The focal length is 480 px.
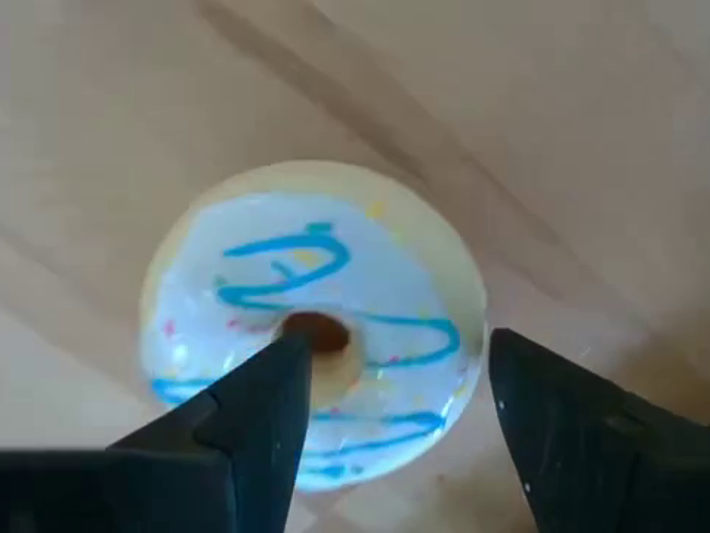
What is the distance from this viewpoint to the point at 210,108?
0.393 ft

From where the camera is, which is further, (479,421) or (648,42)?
(479,421)

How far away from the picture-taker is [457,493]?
0.17 metres

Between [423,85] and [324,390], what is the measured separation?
0.08 m

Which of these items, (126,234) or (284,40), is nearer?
(284,40)

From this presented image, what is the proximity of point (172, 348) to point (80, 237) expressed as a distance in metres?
0.05

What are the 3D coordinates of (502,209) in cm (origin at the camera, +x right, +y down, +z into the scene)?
(3.9, -1.5, 12.6)

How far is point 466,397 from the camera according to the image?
115 mm

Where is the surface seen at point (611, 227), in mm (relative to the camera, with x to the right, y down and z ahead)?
(69, -11, 127)

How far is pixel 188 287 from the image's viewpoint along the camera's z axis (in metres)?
0.11

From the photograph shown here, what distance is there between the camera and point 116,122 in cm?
12.2

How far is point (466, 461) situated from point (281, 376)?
11.1 centimetres

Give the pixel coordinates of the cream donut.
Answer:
(321, 363)

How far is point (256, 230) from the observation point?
0.331 ft

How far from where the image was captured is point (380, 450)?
0.375ft

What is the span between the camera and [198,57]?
0.12m

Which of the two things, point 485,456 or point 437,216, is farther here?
point 485,456

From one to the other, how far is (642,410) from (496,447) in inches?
4.06
